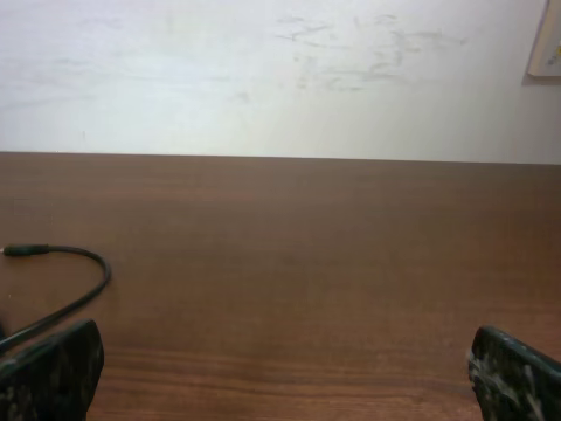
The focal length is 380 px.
the point at (37, 204) depth estimate = 50.0 centimeters
depth reading for the white wall near (268, 70) = 56.4 centimeters
how much farther the point at (366, 43) is than the point at (147, 280) = 16.6 centimeters
distance camera to the point at (380, 254) = 40.6 centimeters
the point at (501, 296) depth estimate = 35.0 centimeters
depth order the point at (516, 370) vs the point at (339, 321) - farther = the point at (339, 321)
